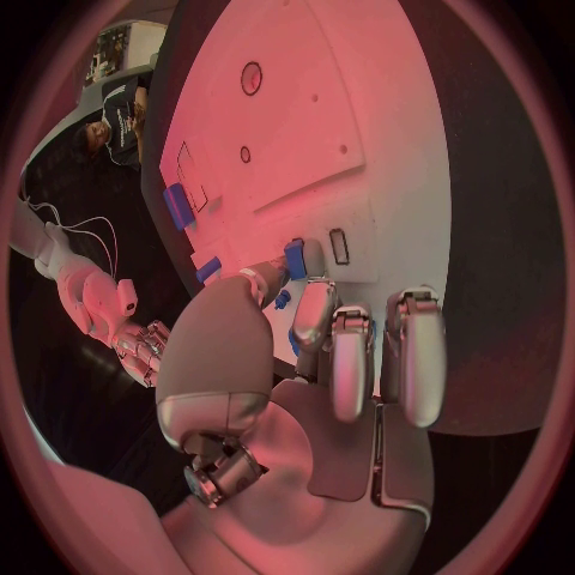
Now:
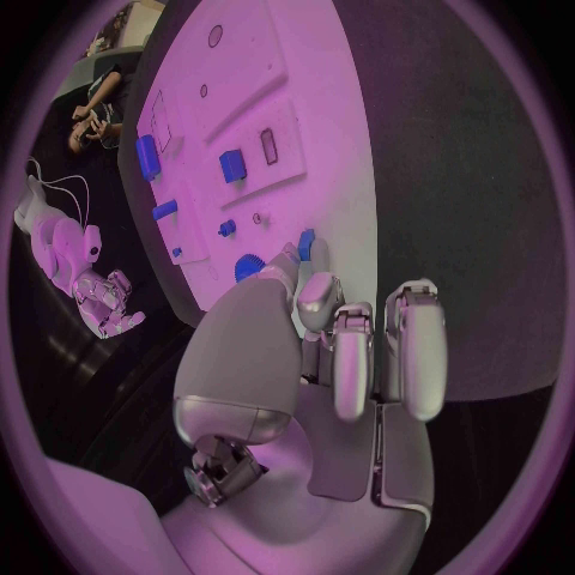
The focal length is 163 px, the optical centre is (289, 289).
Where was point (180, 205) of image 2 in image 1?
[224, 264]
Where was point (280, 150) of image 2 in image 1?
[353, 254]
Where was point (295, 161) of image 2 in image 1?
[369, 268]
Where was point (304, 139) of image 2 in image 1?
[381, 247]
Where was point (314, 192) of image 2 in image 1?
[383, 295]
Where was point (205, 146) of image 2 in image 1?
[253, 217]
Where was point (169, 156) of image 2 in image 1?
[205, 210]
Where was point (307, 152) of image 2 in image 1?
[381, 260]
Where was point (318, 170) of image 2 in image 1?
[390, 279]
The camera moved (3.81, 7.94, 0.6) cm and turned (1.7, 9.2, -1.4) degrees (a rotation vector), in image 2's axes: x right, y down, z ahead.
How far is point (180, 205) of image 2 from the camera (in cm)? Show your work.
In image 1: (224, 264)
Lens distortion: too large to triangulate
Depth by eye ≈ 20.6 cm
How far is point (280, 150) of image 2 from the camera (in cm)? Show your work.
In image 1: (353, 254)
Lens distortion: too large to triangulate
Depth by eye ≈ 12.1 cm
